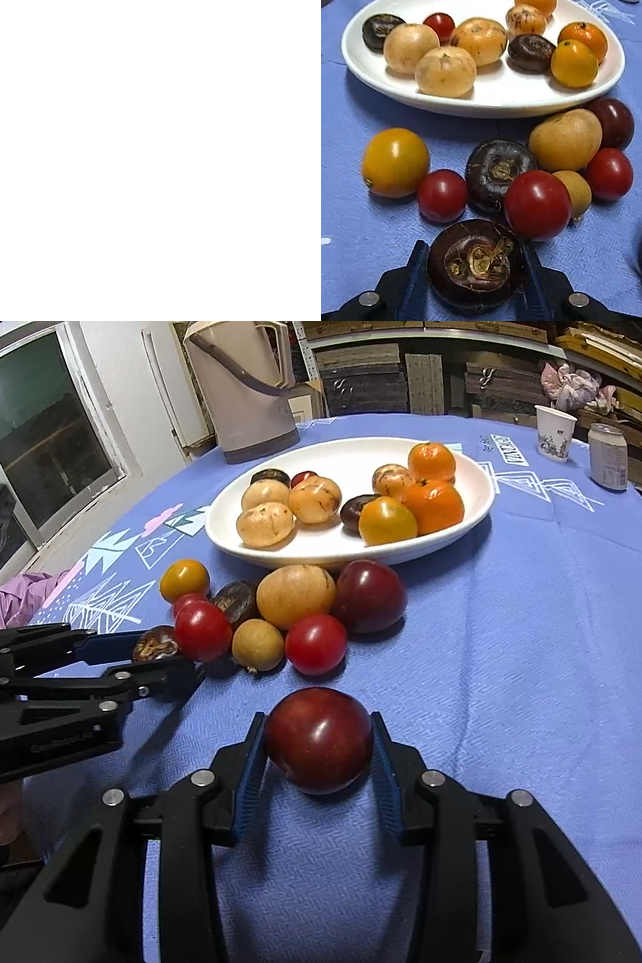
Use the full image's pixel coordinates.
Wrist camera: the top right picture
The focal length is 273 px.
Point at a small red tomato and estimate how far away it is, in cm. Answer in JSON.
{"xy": [442, 195], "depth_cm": 13.4}
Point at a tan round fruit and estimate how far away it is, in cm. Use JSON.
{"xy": [565, 140], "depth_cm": 14.0}
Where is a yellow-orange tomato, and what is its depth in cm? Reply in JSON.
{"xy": [395, 162], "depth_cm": 13.3}
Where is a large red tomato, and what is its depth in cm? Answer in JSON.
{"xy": [537, 204], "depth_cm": 10.9}
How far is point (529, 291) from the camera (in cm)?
10.1
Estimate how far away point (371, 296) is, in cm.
7.8
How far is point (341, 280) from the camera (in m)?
0.127
